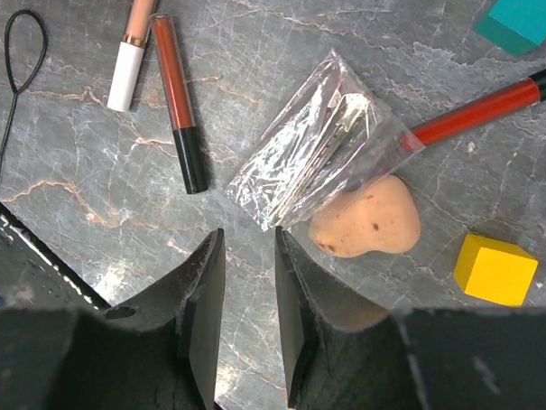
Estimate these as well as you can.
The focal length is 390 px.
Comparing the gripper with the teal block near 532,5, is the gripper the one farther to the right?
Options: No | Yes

No

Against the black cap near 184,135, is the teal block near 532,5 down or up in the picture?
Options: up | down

up

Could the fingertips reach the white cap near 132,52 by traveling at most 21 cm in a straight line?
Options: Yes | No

Yes

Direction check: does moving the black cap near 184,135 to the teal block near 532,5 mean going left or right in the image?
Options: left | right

right

